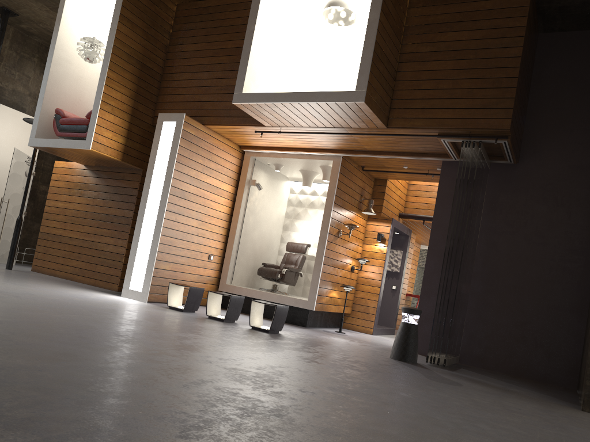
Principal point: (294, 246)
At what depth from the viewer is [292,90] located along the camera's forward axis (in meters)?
8.34

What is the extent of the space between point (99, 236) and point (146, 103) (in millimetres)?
2580

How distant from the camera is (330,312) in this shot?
9615 mm

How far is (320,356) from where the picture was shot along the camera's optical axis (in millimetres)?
5496

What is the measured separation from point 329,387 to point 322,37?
22.0 feet

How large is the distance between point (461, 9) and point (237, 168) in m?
4.65

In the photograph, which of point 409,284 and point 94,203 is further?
point 409,284

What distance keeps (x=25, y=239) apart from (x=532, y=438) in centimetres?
1176

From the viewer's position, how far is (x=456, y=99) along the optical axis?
263 inches

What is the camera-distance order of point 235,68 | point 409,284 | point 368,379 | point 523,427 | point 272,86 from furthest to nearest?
point 409,284 → point 235,68 → point 272,86 → point 368,379 → point 523,427

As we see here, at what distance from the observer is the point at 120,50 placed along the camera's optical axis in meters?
8.40

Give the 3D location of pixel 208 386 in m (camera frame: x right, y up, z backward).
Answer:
(-0.54, -0.88, -3.19)

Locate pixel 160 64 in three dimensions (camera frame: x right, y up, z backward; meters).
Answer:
(-2.42, 3.28, -9.19)

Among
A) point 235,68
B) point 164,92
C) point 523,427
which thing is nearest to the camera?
point 523,427

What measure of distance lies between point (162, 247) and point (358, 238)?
12.5ft

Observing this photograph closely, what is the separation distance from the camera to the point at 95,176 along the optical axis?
9683mm

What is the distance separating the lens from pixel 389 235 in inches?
392

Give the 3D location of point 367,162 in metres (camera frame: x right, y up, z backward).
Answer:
(1.29, 1.50, -9.10)

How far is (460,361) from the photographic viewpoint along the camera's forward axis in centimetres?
751

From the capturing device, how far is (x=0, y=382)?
2485 millimetres

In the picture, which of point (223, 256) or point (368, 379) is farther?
point (223, 256)

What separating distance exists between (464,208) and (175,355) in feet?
14.3

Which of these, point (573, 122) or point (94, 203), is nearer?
point (573, 122)
